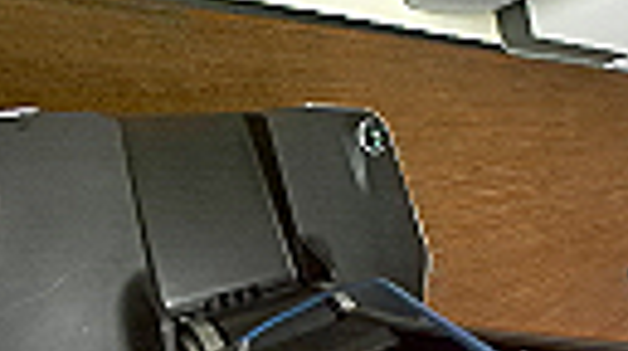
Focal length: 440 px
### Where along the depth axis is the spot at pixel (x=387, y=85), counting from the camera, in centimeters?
115.3

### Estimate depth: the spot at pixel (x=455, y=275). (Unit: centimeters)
112.7

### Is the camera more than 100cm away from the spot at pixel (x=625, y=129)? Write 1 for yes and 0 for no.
1

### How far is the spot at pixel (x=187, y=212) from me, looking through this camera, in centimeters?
53.8

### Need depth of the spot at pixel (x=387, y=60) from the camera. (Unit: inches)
46.1

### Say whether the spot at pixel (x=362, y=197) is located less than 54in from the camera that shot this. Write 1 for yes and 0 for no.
1

